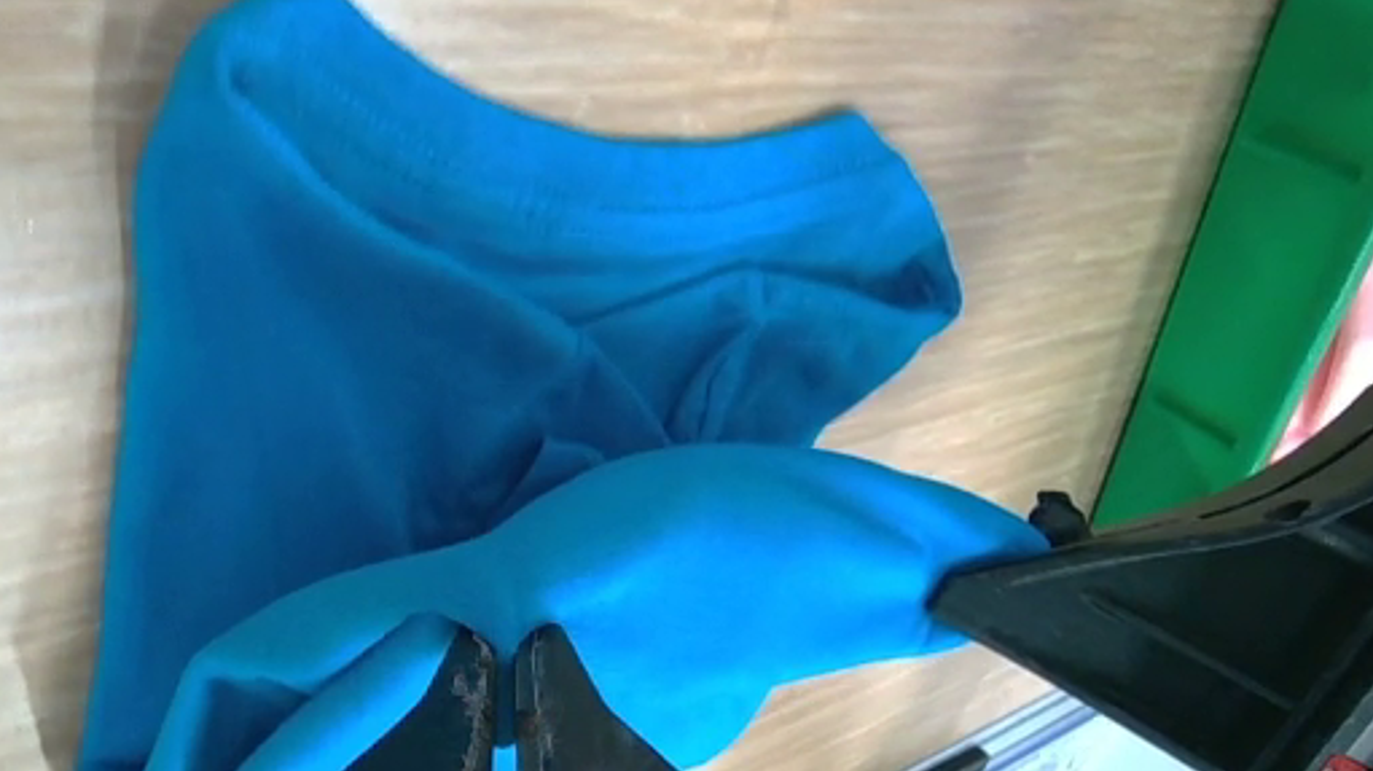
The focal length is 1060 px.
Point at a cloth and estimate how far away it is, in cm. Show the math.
Location: (423, 302)
Endpoints: (131, 386), (902, 477)
Span in pixels = sqrt((902 - 131)^2 + (477 - 386)^2) = 776 px
True span ≈ 17.8 cm
Distance = focal length * true span / span in pixels = 1060 * 17.8 / 776 = 24.3 cm
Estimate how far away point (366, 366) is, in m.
0.225
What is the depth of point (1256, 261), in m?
0.385
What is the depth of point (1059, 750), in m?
0.758
